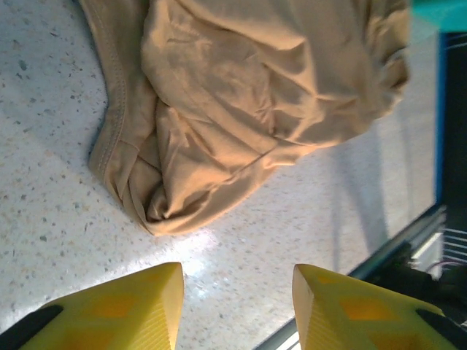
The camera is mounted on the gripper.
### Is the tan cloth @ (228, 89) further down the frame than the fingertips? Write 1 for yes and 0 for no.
0

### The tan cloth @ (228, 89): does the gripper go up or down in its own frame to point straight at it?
up

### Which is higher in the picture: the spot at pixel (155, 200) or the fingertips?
the spot at pixel (155, 200)

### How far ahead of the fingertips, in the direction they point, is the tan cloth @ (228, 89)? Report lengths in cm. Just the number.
17.2

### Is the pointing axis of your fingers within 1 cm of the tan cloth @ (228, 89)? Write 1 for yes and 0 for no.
0

